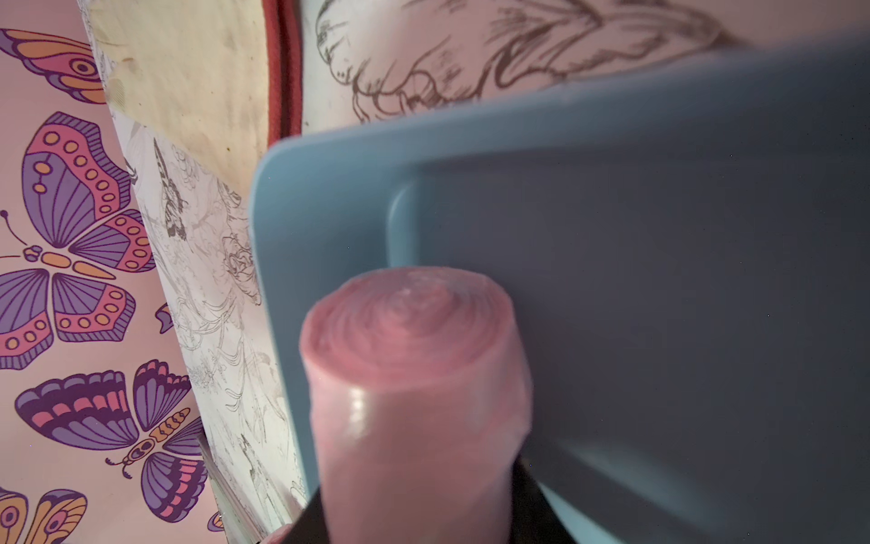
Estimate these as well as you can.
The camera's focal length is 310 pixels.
- The slate-blue storage box seen at (660, 282) is the target. How far do I shift sideways and vertically to align? Use mm.
- 46mm to the right / 58mm up
